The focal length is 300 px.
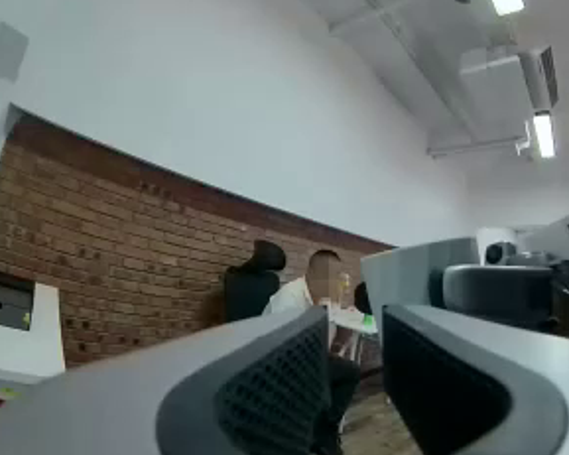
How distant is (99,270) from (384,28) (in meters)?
2.472

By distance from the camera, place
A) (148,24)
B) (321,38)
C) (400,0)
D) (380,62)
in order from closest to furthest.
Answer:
1. (148,24)
2. (400,0)
3. (321,38)
4. (380,62)

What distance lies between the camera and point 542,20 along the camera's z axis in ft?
4.557

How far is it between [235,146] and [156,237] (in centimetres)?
63.7

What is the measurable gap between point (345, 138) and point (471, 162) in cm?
289.3

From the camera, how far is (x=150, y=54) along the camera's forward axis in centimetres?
129.4

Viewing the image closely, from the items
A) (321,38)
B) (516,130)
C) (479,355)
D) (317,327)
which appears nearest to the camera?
(479,355)

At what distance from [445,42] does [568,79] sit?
143.5 cm

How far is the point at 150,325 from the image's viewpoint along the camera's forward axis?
1.577 m

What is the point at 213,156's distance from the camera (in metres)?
1.589

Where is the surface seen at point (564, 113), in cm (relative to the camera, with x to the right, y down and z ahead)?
(321.6, -123.4, 230.0)

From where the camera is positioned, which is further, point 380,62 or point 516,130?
point 516,130

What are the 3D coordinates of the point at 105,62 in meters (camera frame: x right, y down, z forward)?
(-0.851, -0.696, 1.176)

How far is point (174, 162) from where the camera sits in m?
1.461

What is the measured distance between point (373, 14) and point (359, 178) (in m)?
1.317

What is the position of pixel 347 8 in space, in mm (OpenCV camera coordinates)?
(409, -1650, 1834)

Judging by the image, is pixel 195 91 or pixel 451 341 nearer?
pixel 451 341

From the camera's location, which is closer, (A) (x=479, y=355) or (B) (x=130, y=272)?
(A) (x=479, y=355)

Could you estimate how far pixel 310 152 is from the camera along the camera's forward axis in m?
2.028

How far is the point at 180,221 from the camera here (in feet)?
5.343

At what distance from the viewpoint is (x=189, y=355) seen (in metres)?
0.088

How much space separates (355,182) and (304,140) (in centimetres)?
63.7

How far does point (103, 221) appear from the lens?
54.54 inches
